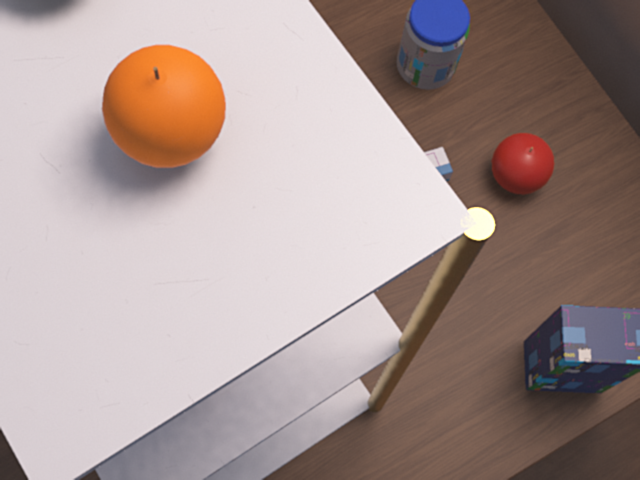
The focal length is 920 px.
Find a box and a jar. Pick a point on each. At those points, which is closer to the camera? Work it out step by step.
Box: pixel (583, 349), depth ≈ 101.3 cm
Jar: pixel (433, 42), depth ≈ 119.8 cm
Depths: 101.3 < 119.8
Closer: box
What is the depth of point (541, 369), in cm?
109.8
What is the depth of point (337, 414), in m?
1.137
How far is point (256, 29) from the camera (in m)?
0.601
